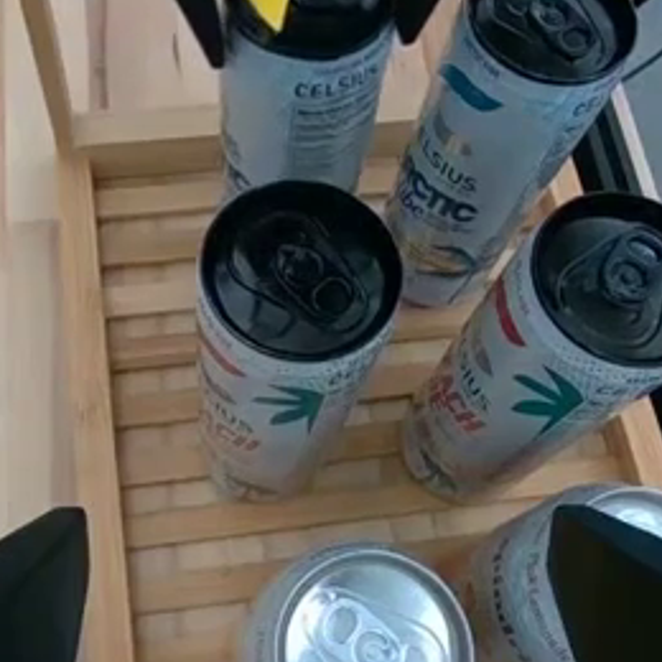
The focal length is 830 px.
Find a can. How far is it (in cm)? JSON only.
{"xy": [543, 42], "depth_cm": 26.1}
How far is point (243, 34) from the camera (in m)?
0.247
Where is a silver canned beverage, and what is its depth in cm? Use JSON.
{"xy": [299, 80], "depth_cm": 25.1}
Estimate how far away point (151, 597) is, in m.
0.342
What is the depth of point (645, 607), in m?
0.085
